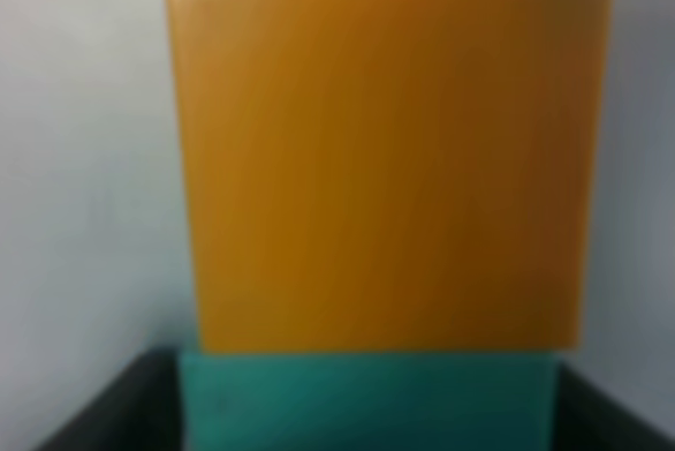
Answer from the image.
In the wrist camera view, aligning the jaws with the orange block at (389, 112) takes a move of 0.2 inches to the right and 2.1 inches up.
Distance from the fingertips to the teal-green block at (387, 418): 1.3 inches.
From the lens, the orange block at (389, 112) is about 2.9 inches away.
